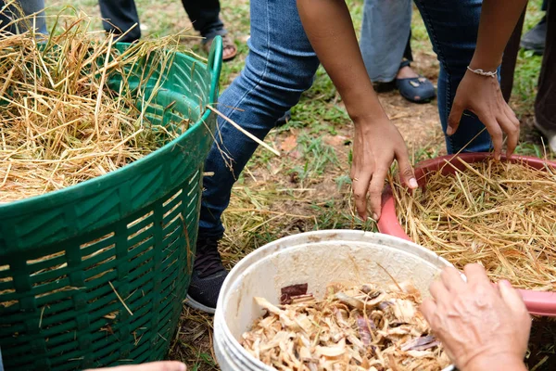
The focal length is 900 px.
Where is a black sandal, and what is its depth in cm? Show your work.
Position in the image: (415, 87)
Edge pixels: (399, 68), (431, 99)
Size in pixels = √((431 − 399)² + (99 − 68)²) = 45 px
Real size ≈ 12.4 cm
Depth = focal length × real size ÷ size in pixels = 900 × 12.4 ÷ 45 = 248.0 cm
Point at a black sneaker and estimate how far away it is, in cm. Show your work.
Position in the image: (206, 276)
Edge pixels: (202, 310), (210, 238)
Size in pixels = √((210 − 202)² + (310 − 238)²) = 72 px
Real size ≈ 13.5 cm
Depth = focal length × real size ÷ size in pixels = 900 × 13.5 ÷ 72 = 168.8 cm
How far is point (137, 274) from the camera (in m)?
1.31
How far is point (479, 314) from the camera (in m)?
1.18
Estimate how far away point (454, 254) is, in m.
1.52
